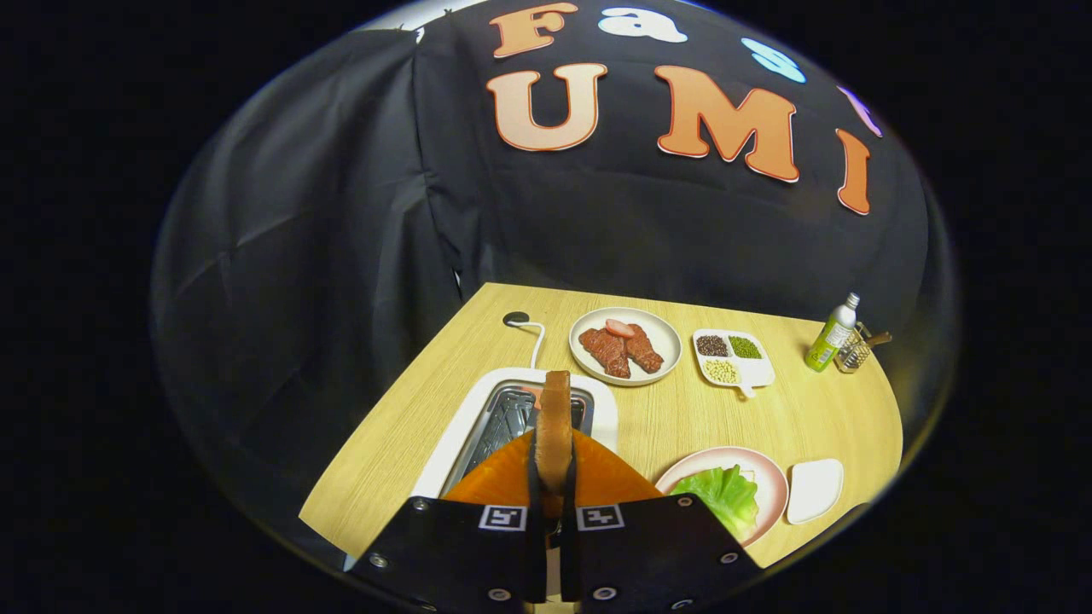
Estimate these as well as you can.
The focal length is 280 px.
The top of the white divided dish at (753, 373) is 17 mm above the table.
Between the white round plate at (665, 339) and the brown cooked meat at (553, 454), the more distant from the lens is the white round plate.
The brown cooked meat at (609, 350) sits 459 mm from the camera.
